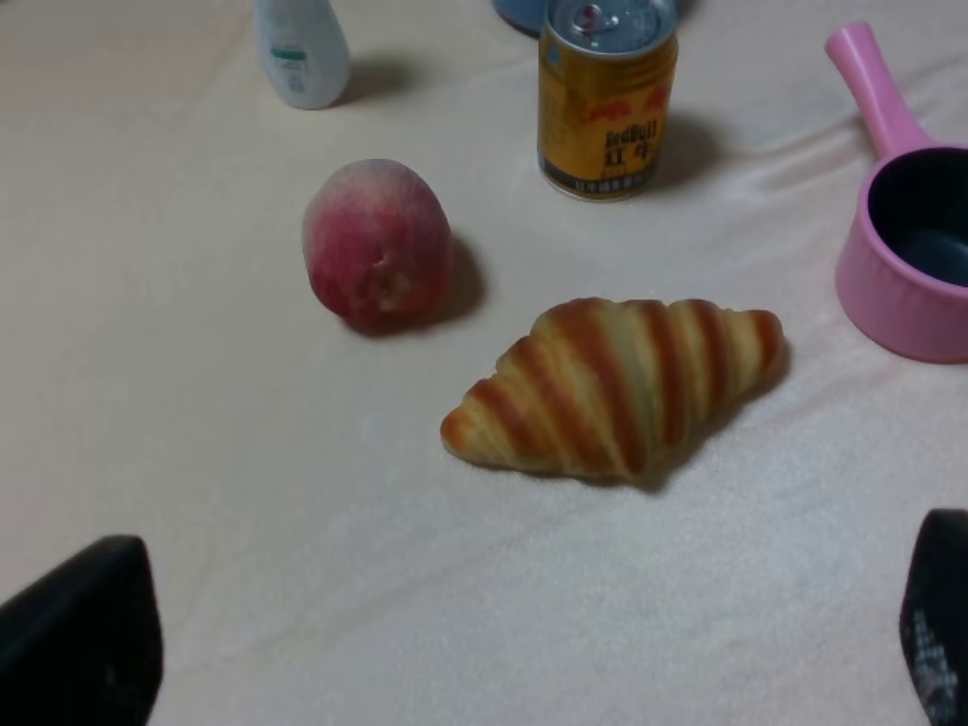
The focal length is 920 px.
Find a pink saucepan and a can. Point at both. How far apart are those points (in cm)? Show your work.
Pink saucepan: pixel (902, 268), depth: about 38.1 cm
Can: pixel (607, 52), depth: about 40.4 cm
Gap in the image plane: about 15.3 cm
Depth gap = 40.4 - 38.1 = 2.3 cm
Total distance = sqrt(gap in the image plane^2 + depth gap^2) = sqrt(15.3^2 + 2.3^2) = 15.5 cm
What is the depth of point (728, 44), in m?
0.54
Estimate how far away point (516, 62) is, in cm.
53.5
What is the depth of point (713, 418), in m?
0.41
